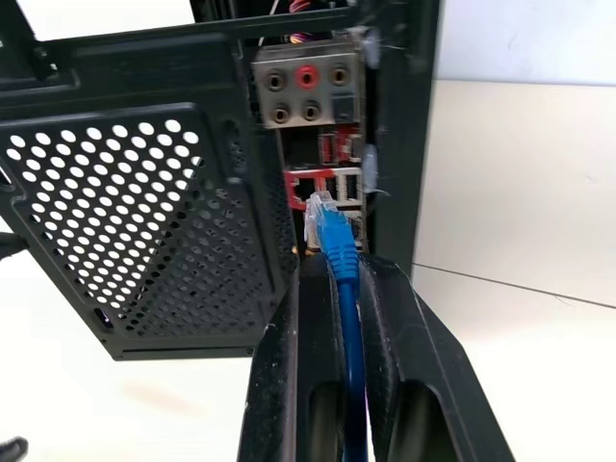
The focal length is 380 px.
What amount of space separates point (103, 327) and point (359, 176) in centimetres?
17.5

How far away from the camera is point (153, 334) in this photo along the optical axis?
0.224 meters

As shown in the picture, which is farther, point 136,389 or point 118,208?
point 136,389

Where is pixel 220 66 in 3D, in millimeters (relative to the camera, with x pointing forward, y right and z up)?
(127, -28, 55)

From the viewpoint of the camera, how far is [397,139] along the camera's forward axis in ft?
0.461

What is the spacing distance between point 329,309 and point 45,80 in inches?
5.09

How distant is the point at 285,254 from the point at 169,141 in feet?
0.236

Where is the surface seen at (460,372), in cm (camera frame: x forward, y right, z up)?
(6.1, 2.5, -2.3)

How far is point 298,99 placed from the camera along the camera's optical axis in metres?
0.133

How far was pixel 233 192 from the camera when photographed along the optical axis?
6.22 inches

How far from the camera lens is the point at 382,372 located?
6.5cm

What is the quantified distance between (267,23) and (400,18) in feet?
0.134

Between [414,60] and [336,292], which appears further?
[414,60]

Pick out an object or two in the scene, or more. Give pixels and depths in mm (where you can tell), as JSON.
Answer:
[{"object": "blue ethernet cable", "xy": [337, 250]}, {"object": "port", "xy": [305, 186], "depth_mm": 158}]

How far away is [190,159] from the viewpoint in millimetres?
148

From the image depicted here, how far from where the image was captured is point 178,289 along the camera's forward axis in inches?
7.86

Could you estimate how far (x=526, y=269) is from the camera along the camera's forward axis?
26.2cm

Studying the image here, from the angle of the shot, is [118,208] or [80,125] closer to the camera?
[80,125]
